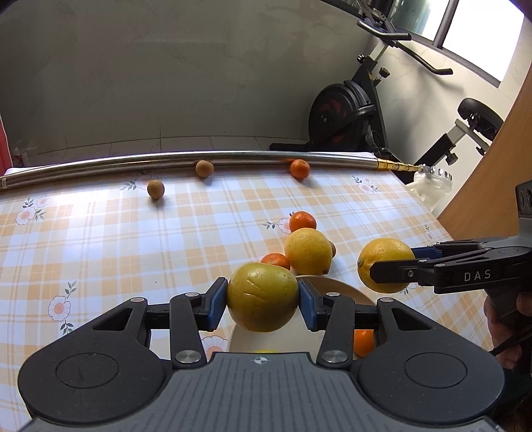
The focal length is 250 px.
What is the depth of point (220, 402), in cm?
4.4
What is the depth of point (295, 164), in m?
0.436
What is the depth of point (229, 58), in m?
1.086
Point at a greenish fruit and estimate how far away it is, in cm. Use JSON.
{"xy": [263, 296], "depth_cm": 12.5}
